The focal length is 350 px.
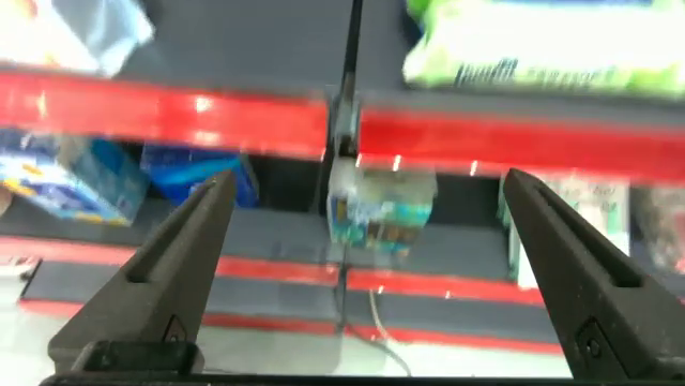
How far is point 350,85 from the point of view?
257 mm

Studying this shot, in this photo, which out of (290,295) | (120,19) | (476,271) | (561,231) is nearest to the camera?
(561,231)

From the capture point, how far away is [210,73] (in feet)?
0.814

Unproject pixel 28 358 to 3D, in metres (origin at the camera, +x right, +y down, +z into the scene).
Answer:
(-0.860, 0.455, 0.982)

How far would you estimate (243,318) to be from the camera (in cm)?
97.4

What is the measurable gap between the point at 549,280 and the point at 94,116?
0.971 feet

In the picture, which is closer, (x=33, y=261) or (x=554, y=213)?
(x=554, y=213)

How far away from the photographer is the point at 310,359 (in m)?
0.991

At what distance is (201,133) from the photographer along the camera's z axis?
257 mm

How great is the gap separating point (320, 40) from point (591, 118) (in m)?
0.197

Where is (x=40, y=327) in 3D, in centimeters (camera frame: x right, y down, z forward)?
(-85.6, 38.2, 101.2)

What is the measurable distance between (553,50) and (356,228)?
14.50 inches

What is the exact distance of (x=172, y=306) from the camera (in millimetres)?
80

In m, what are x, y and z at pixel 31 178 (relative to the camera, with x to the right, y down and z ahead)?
(-0.455, -0.022, 0.522)

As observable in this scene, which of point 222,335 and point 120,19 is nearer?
point 120,19

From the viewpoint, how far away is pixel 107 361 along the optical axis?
6.1 centimetres

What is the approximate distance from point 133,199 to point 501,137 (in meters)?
0.625

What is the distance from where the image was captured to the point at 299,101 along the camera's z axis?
0.799 ft

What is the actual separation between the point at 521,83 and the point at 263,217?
506 mm

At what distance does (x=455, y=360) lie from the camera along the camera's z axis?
3.193 ft

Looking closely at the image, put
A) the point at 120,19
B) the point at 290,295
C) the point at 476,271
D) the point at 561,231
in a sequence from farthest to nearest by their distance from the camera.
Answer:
the point at 290,295, the point at 476,271, the point at 120,19, the point at 561,231

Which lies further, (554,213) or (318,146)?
(318,146)

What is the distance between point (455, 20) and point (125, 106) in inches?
9.01
